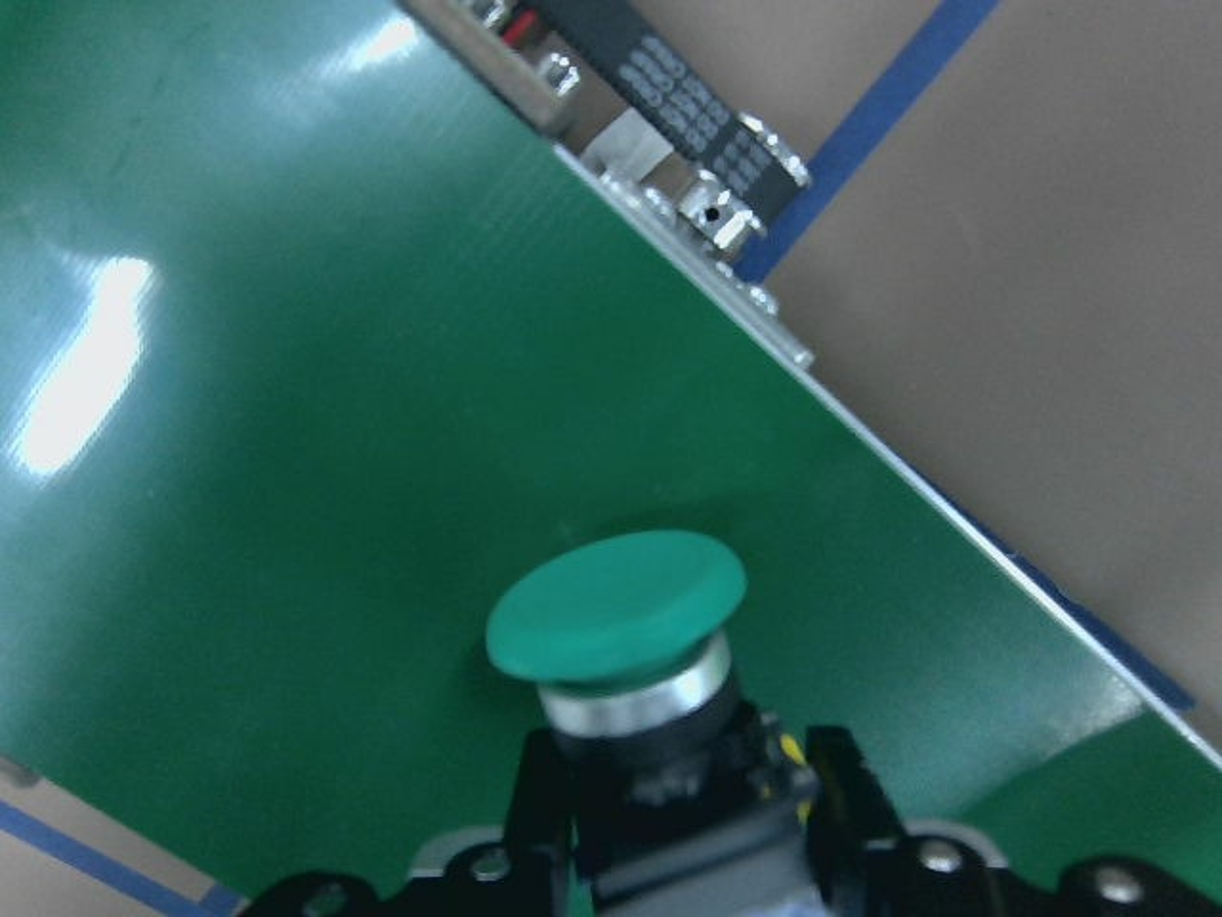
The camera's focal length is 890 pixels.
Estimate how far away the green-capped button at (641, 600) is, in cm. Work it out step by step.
Real size ≈ 4.3 cm
Edges: (492, 656), (740, 563)
Size in the image = √((740 - 492)² + (656 - 563)²) = 265 px
Distance from the camera = focal length · real size / size in the image = 890 · 4.3 / 265 = 14.4 cm
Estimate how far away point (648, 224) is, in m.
0.141
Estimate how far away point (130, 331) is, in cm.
14.1
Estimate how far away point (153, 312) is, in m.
0.140
